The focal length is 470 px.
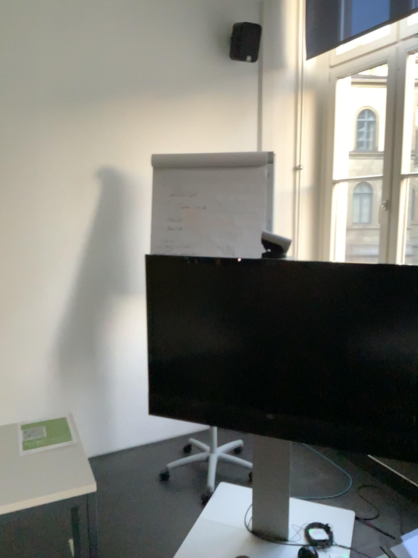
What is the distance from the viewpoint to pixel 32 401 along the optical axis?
2.89 metres

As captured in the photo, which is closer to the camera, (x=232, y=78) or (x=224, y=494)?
(x=224, y=494)

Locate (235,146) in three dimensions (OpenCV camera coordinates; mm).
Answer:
(190, -888, 3279)

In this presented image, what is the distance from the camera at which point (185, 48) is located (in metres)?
3.04

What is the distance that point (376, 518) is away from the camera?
246cm

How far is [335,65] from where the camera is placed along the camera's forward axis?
334 cm

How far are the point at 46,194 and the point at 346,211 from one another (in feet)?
7.54

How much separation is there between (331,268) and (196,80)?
1.77 meters

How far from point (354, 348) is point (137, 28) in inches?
90.2

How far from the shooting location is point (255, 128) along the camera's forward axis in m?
3.33

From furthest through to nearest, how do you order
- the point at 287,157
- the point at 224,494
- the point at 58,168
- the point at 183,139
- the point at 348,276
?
the point at 287,157
the point at 183,139
the point at 58,168
the point at 224,494
the point at 348,276

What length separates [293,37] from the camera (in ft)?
11.0

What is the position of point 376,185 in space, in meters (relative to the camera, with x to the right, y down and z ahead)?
(1.39, -0.72, 3.86)

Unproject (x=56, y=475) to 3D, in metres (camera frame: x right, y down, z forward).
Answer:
(-0.52, 0.69, 1.60)

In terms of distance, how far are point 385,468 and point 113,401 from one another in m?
1.73

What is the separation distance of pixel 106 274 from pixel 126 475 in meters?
1.24

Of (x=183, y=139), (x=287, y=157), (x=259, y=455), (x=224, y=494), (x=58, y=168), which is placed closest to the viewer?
(x=259, y=455)

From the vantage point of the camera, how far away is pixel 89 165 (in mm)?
2859

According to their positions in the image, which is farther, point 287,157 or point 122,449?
point 287,157

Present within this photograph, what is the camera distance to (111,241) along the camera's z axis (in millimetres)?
2977

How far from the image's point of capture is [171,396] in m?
2.36

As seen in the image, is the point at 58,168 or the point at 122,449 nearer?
the point at 58,168

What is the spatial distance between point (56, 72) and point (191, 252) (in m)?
1.30
